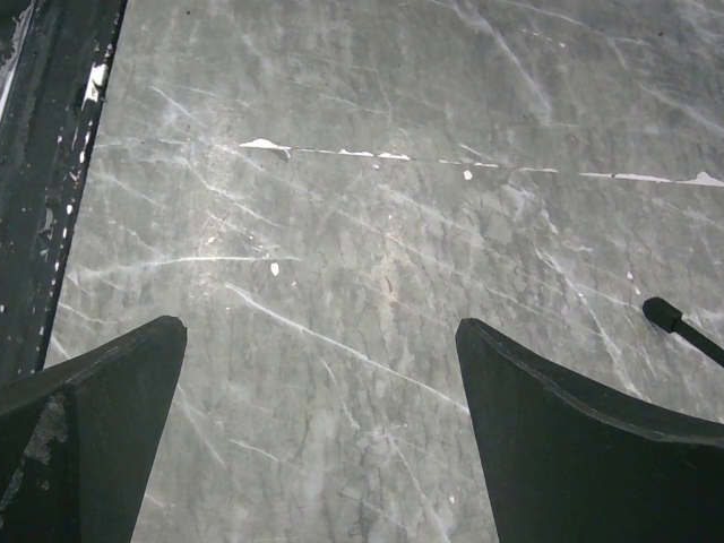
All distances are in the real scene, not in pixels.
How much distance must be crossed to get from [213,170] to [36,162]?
0.119 meters

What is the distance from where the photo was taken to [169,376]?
0.137 m

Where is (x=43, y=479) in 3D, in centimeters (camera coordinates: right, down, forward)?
(-5.3, 3.4, 7.8)

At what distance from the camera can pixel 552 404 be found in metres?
0.087

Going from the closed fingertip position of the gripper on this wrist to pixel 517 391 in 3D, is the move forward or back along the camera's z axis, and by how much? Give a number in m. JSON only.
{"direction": "back", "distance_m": 0.046}

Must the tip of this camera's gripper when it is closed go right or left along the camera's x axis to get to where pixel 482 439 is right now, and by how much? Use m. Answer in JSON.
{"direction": "right", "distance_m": 0.045}

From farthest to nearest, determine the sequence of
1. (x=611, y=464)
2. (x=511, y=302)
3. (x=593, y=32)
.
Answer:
(x=593, y=32)
(x=511, y=302)
(x=611, y=464)

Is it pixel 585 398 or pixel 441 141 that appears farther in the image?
pixel 441 141

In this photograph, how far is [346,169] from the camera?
12.96 inches

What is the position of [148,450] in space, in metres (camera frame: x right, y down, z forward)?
(-0.055, 0.046, 0.122)

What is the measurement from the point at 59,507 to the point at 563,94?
1.222ft

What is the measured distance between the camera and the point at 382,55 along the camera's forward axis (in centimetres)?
35.2

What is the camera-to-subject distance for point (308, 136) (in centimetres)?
33.3

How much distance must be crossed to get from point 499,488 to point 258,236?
0.235 meters

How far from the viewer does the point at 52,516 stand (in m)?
0.081

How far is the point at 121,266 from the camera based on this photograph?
0.998 ft

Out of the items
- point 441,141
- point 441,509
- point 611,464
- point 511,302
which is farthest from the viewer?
point 441,141

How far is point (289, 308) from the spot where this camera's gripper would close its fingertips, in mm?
159

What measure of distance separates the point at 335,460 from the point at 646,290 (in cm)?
22.3

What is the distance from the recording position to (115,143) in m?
0.324

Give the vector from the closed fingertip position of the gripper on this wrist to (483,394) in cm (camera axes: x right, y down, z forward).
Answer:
(4.5, 1.3, -2.3)

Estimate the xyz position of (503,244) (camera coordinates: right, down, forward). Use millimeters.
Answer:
(91, -17, 323)

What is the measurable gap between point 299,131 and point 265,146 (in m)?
0.025

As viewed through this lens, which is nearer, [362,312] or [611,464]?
[611,464]

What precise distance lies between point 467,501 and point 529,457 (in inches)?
8.40

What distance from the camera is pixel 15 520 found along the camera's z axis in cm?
7.1

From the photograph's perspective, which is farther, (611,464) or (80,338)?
(80,338)
